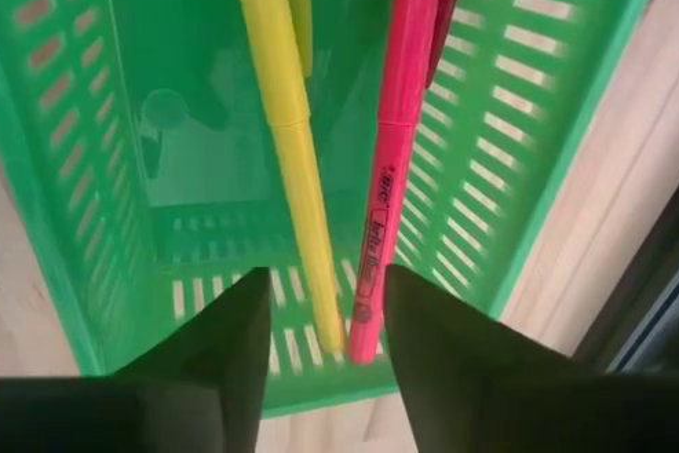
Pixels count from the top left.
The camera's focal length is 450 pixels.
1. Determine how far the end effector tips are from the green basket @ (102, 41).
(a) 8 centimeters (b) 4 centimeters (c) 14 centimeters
a
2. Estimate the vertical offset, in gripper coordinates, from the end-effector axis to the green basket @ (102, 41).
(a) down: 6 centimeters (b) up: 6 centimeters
b
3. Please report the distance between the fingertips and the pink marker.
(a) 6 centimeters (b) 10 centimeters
a
